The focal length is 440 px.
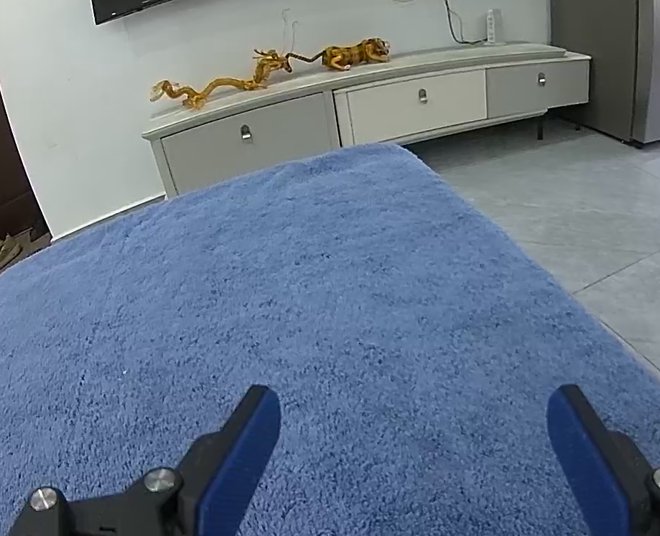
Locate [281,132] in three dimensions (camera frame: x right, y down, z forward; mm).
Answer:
(-171, -442, 1401)

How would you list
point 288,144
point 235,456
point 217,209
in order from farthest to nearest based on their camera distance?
1. point 288,144
2. point 217,209
3. point 235,456

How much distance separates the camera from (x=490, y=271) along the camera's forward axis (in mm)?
289

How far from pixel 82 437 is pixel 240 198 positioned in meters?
0.301

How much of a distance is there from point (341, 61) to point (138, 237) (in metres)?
1.261

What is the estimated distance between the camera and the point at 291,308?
11.85 inches

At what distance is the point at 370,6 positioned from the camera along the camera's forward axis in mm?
1505

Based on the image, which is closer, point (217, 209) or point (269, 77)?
point (217, 209)

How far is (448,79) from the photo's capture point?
4.808ft

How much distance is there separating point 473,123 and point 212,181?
3.271 ft

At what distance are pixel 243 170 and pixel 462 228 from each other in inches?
46.89

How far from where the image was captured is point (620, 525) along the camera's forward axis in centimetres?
5.6

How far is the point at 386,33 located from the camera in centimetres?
157.4

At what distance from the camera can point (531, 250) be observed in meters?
1.075

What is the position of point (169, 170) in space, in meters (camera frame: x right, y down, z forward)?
(-0.532, -0.311, 1.345)

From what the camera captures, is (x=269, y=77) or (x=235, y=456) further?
(x=269, y=77)

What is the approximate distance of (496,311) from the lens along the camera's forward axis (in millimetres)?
256

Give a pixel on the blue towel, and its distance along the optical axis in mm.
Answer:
(291, 326), 286 mm
